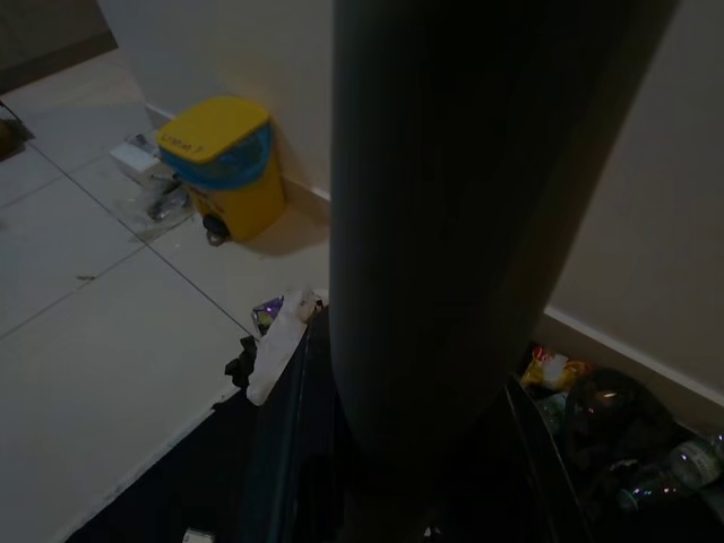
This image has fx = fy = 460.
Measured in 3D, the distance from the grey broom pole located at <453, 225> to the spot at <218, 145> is 87.0cm.
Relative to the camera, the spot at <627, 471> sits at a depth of 57.4cm.
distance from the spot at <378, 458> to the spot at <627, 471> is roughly 65.2cm
